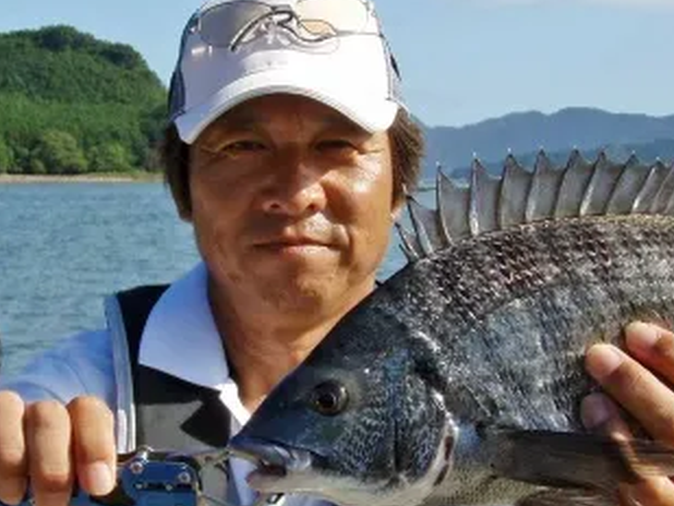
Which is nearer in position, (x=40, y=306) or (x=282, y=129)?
(x=282, y=129)

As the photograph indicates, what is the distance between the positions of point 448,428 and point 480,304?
23 centimetres

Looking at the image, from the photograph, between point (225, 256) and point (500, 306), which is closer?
point (500, 306)

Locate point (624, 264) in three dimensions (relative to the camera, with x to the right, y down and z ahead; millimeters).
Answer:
(503, 21, 2315)

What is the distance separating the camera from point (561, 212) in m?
2.41

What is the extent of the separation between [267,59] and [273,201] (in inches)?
11.4

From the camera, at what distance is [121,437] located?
278 centimetres

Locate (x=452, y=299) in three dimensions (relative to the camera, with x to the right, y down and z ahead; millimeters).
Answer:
(194, 78, 2232)

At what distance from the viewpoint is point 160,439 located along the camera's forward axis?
9.01ft

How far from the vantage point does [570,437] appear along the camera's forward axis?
79.8 inches

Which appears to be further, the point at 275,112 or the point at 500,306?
the point at 275,112

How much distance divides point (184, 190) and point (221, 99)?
53cm

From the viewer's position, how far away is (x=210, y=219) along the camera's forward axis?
274cm

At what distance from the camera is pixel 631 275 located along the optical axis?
2310 millimetres

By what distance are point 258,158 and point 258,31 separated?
10.1 inches

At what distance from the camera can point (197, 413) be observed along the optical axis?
2783mm

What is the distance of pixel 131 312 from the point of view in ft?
9.73

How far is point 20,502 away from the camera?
6.92ft

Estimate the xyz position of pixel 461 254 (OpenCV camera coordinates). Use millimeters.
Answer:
(213, 2, 2284)

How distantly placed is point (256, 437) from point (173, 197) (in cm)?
128

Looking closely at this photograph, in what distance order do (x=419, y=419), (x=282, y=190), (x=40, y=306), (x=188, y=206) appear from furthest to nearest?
(x=40, y=306) → (x=188, y=206) → (x=282, y=190) → (x=419, y=419)

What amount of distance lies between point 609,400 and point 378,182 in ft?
2.62

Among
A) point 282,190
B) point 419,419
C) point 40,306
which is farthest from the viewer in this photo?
point 40,306
